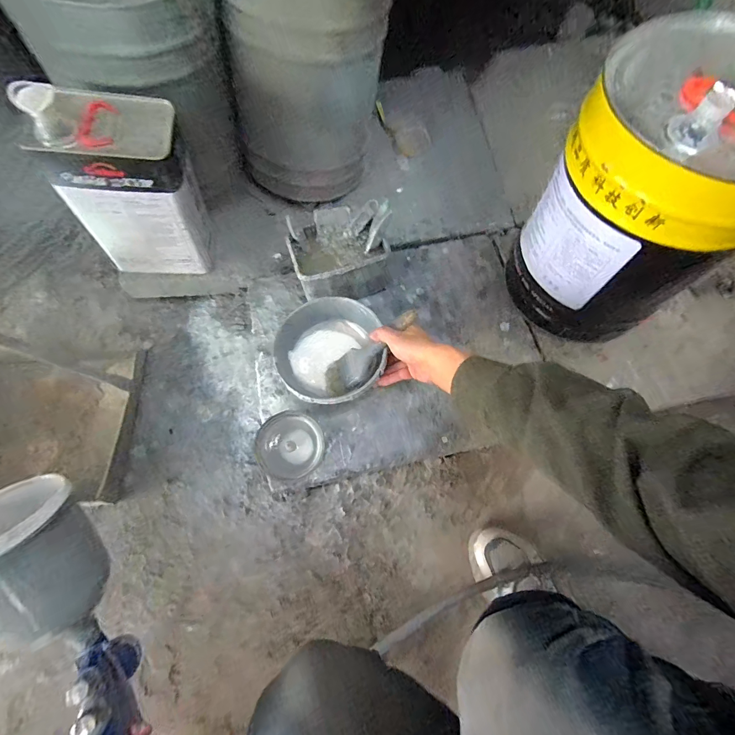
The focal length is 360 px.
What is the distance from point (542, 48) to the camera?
85.5 cm

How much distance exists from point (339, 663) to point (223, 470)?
38.7cm

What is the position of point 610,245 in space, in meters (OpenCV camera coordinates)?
(0.300, -0.150, 0.448)

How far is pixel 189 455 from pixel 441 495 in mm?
434

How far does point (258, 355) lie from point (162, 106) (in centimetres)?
36.3

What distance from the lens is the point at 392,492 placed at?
61.5cm

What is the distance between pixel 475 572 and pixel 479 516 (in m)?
0.082

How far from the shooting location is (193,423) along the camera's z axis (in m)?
0.645

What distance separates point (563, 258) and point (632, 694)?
1.570 ft

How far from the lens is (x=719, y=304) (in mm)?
639

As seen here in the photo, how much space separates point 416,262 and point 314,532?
1.701 feet

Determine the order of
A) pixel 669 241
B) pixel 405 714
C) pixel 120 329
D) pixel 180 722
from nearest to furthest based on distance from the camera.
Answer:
pixel 405 714
pixel 669 241
pixel 180 722
pixel 120 329

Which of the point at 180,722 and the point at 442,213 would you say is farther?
the point at 442,213

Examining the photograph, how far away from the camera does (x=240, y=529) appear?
59.1cm

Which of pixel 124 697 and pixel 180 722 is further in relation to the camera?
pixel 180 722

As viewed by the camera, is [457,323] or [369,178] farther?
[369,178]

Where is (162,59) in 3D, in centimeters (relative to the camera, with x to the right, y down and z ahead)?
(-27.9, -41.8, 49.3)

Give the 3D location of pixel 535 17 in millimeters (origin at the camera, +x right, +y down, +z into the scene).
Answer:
(390, -810, 842)

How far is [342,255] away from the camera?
1.961 feet

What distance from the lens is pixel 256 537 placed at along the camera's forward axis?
58.8 centimetres

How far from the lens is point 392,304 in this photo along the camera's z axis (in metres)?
0.664

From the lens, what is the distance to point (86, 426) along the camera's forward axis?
630 mm

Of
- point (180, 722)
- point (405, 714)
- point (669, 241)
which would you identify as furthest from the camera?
point (180, 722)
